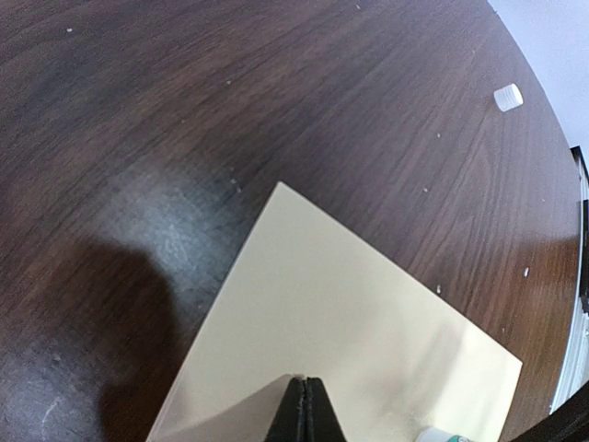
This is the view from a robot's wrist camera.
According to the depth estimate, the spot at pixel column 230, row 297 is 92 millimeters from the camera.
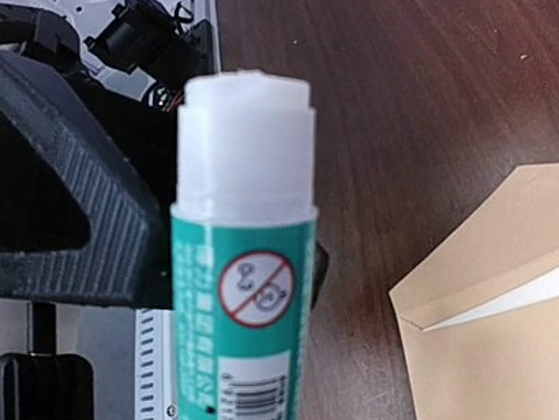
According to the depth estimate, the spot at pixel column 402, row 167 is 343 millimeters from the camera.
